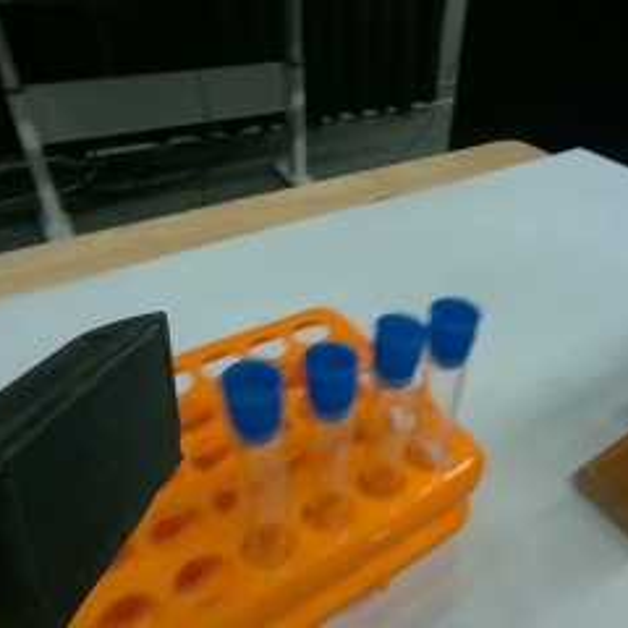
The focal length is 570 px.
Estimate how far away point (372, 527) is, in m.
0.19
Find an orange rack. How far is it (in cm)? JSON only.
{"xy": [181, 579], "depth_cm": 17.7}
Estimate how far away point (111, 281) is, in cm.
37.7
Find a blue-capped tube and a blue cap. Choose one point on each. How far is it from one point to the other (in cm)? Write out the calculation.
Blue-capped tube: at (451, 328), depth ≈ 17.3 cm
Blue cap: at (328, 359), depth ≈ 15.8 cm
Difference in the image plane ≈ 3.6 cm
Depth difference = 17.3 - 15.8 = 1.5 cm
Straight-line distance = √(difference in the image plane² + depth difference²) = √(3.6² + 1.5²) = 3.9 cm
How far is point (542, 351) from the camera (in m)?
0.35
